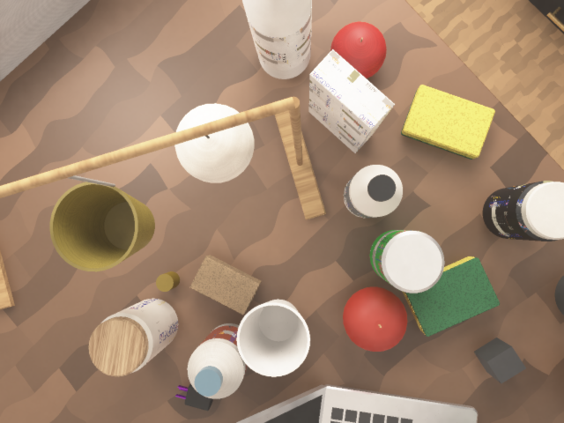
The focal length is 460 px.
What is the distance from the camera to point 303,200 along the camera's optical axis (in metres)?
0.65

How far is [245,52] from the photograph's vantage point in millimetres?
677

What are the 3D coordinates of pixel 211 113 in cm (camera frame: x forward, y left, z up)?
(36.9, 5.6, 7.8)

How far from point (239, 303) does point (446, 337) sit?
29.4 cm

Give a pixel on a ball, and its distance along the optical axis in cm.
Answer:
(215, 150), 36.4 cm

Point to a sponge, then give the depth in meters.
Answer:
(453,297), 0.621 meters

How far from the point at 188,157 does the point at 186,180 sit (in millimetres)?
312

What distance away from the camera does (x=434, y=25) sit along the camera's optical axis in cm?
129.5

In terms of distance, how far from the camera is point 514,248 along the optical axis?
64.9 cm

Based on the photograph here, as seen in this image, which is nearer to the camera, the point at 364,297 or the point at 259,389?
the point at 364,297

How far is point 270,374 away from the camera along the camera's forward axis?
0.56m

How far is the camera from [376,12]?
0.67m

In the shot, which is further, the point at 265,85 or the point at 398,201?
the point at 265,85

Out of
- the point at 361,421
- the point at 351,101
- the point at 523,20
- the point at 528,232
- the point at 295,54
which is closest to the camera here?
the point at 351,101

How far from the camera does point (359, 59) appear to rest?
0.60 m

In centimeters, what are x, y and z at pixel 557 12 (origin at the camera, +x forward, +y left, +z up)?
(122.3, -72.6, 52.4)

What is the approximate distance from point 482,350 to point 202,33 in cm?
59.9

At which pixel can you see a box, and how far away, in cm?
[226, 284], 63.6 cm

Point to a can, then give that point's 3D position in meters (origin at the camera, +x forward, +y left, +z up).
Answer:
[407, 260], at (0.548, -0.148, -0.058)

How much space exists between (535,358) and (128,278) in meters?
0.59

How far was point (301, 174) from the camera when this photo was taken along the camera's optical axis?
65.6cm
